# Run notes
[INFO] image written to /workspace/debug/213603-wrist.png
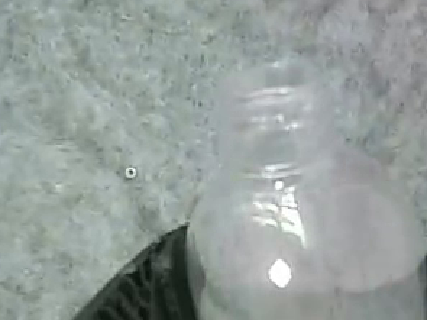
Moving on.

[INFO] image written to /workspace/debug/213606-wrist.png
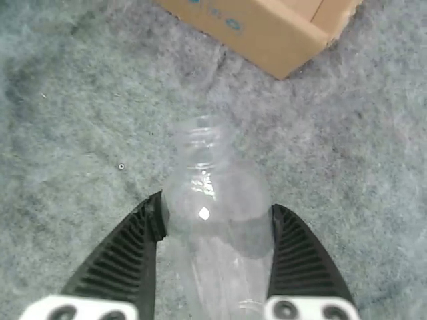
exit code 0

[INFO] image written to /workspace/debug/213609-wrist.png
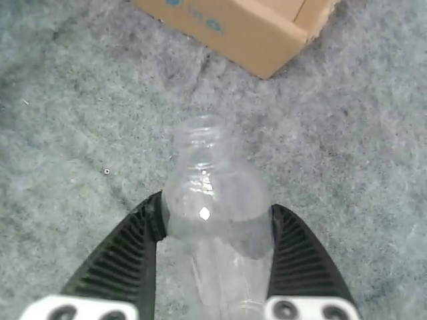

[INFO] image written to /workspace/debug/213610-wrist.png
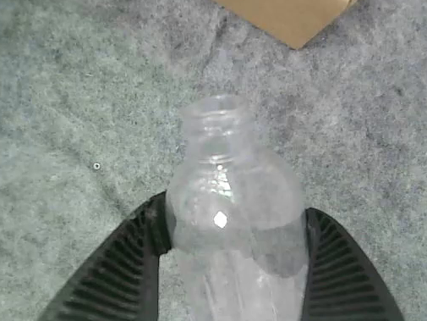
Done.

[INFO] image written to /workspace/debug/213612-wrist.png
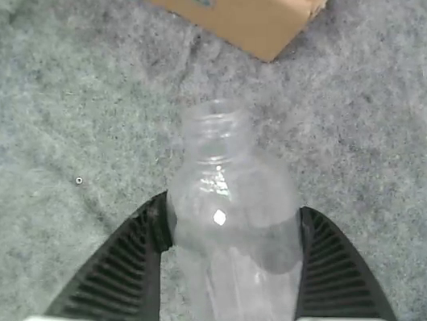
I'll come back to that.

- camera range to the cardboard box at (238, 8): 14 cm
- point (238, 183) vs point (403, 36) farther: point (403, 36)
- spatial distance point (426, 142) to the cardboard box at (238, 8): 12 cm
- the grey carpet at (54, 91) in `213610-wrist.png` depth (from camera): 17 cm
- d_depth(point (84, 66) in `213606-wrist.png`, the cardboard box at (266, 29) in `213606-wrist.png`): 3 cm
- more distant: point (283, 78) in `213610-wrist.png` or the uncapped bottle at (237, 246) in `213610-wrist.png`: point (283, 78) in `213610-wrist.png`
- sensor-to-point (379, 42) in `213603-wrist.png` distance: 17 cm
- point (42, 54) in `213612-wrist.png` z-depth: 17 cm
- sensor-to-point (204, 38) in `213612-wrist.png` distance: 18 cm
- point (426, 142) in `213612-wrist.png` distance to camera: 19 cm
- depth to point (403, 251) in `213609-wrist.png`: 19 cm
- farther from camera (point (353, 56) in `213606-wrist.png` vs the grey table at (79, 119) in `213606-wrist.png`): point (353, 56) in `213606-wrist.png`
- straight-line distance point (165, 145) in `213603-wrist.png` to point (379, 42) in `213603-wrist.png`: 6 cm
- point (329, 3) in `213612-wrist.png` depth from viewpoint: 19 cm
